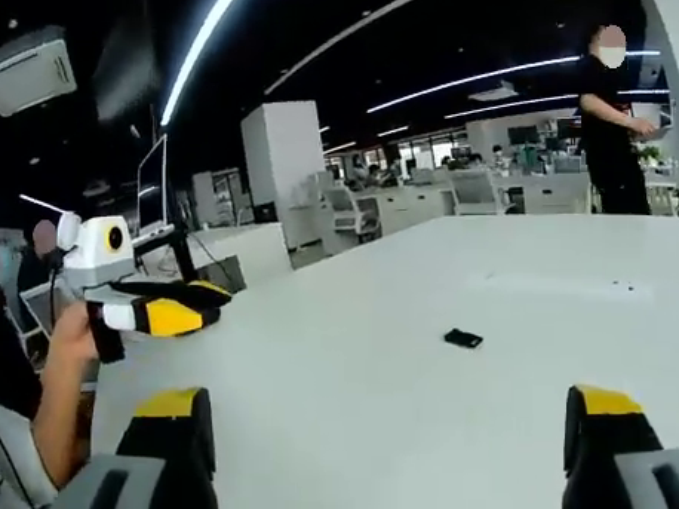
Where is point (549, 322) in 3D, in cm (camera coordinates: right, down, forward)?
(23.8, 7.9, 29.5)

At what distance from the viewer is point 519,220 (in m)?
0.850

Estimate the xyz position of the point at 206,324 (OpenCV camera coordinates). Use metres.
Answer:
(-0.252, 0.127, 0.541)

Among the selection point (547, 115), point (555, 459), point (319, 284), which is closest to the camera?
point (555, 459)

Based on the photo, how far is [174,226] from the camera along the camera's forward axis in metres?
0.769

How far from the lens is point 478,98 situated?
177.58 inches

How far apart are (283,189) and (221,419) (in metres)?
4.954

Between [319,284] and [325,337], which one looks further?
[319,284]

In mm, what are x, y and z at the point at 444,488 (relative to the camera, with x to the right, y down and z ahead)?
(59, 149, 149)

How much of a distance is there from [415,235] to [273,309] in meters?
0.541

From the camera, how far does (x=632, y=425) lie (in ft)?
0.161

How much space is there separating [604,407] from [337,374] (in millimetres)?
277

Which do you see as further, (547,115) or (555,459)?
(547,115)

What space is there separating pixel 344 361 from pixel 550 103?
19.161 ft

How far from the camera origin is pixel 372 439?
21.2cm

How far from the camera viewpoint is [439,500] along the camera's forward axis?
14.1 centimetres

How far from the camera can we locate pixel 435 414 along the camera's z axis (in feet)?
0.729

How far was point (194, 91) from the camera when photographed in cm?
386.1

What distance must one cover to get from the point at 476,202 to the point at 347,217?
5.416 feet

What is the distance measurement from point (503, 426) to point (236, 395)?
26.7 centimetres

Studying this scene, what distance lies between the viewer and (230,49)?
121.19 inches

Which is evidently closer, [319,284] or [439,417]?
[439,417]

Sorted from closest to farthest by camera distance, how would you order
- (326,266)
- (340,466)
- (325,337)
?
(340,466) < (325,337) < (326,266)
